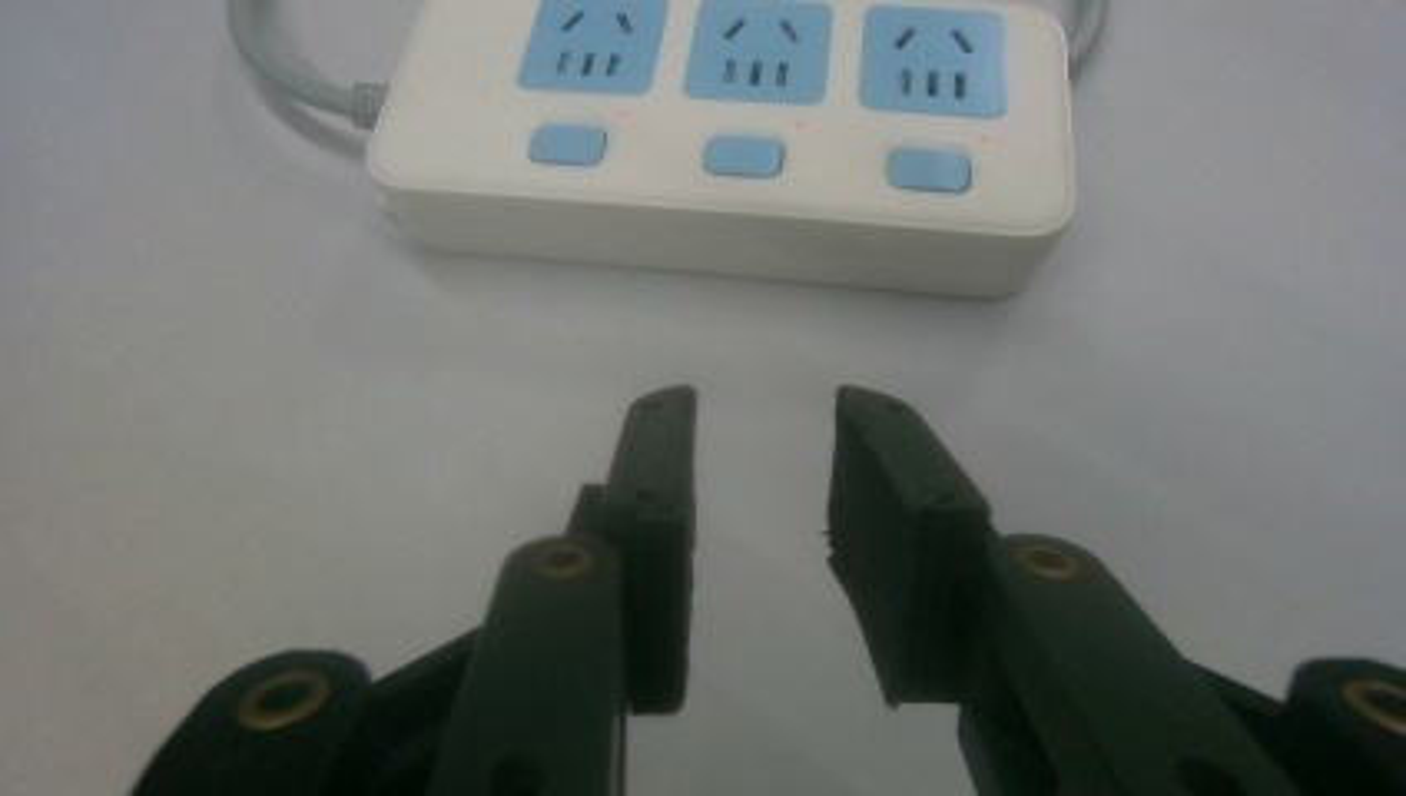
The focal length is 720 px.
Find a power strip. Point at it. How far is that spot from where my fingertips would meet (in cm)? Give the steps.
Where the fingertips would meet: at (758, 439), depth ≈ 11.2 cm
Power strip: at (784, 140), depth ≈ 16.9 cm
Forward = object depth - fingertip depth = 16.9 - 11.2 = 5.7 cm
Right of the fingertips ≈ 1.0 cm
Down from the fingertips ≈ -6.7 cm
Total distance = √(forward² + right² + down²) = √(5.7² + 1.0² + (-6.7)²) = 8.9 cm
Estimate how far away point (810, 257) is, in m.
0.175
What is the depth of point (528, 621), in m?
0.063
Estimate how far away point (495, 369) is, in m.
0.185
